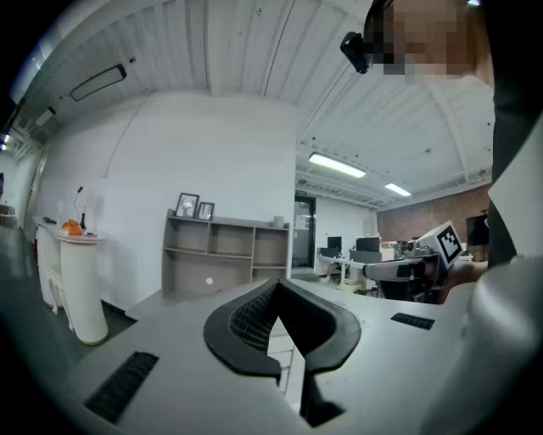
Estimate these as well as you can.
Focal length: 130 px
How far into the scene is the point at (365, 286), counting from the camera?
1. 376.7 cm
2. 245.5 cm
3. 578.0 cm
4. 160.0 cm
2
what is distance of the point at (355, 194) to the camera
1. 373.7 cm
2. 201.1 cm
1
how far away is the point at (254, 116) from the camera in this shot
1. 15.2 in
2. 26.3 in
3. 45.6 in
3
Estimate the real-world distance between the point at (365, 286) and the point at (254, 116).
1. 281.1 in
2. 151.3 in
2
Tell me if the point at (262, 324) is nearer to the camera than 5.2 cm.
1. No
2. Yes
1
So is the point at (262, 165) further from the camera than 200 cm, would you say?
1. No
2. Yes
1
